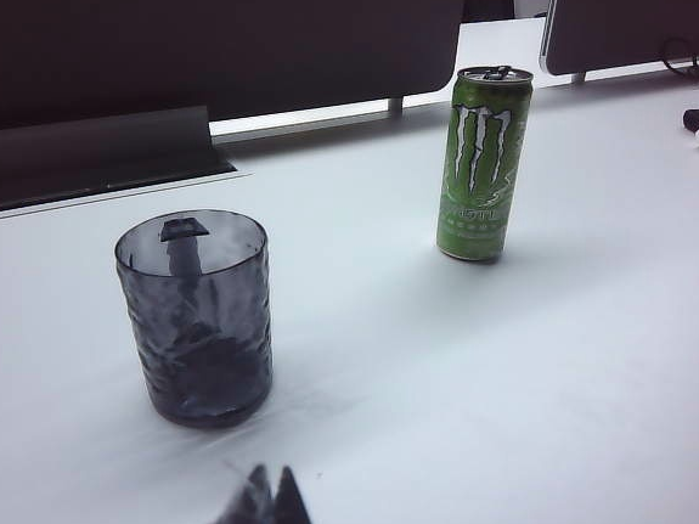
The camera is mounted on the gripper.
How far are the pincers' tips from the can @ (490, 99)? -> 14.1 inches.
